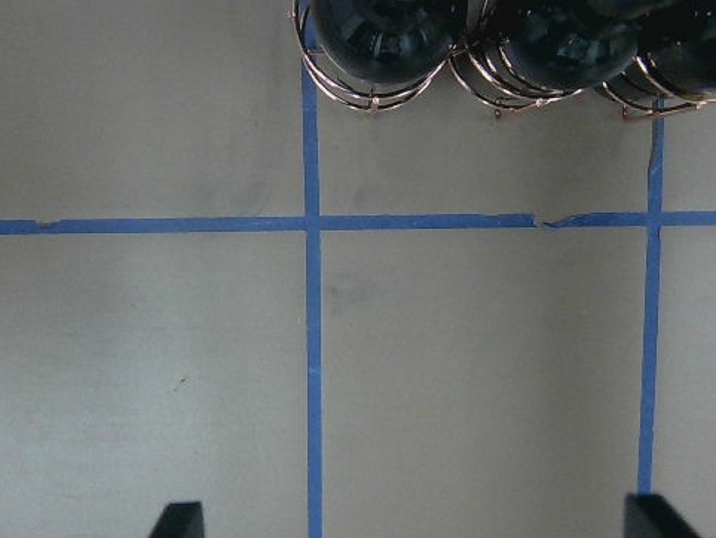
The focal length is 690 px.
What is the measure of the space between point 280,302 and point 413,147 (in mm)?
141

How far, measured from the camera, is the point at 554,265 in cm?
47.7

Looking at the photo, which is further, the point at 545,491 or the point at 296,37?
the point at 545,491

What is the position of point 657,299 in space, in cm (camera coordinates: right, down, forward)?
(21.0, 2.1, 48.0)

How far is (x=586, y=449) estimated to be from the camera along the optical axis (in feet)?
1.619

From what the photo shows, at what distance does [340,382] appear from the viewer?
0.486 m

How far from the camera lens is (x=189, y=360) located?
0.484m

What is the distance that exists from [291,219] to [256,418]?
0.143 meters

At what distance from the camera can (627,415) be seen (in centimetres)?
49.1

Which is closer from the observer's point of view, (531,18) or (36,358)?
(531,18)

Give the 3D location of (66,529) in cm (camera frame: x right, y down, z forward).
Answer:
(-21.0, 18.7, 49.8)

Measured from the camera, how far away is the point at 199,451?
49.2 cm

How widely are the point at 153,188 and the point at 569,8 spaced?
0.299 metres

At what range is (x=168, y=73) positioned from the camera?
0.460 m

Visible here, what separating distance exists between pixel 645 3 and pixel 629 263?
27.8cm

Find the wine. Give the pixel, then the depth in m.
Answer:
(376, 28), 0.284 m

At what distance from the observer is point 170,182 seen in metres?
0.469

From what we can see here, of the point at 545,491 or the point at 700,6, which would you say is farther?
the point at 545,491
